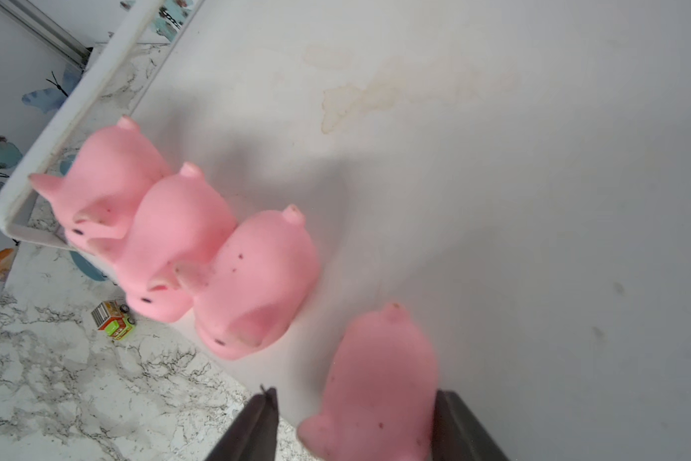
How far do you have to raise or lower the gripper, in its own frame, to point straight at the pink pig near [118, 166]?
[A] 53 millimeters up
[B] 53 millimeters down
[A] 53 millimeters up
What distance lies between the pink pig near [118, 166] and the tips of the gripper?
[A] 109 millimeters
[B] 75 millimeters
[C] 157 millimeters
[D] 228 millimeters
[A] 109 millimeters
